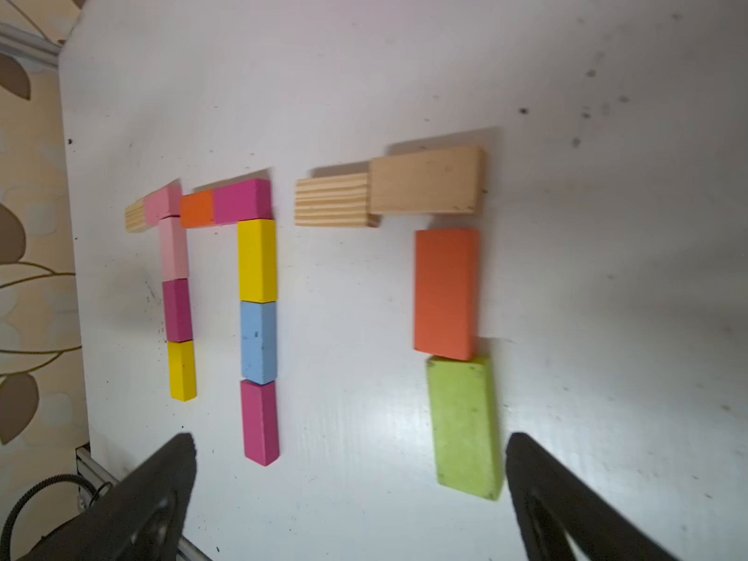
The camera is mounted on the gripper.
**At what distance from the camera does the orange block at (443,291) appear? A rough figure will do.**
roughly 0.16 m

**wondering how long the green block at (464,421) is
A rough figure will do.**
roughly 0.06 m

**Do you know how wide the green block at (464,421) is? A rough figure will do.**
roughly 0.03 m

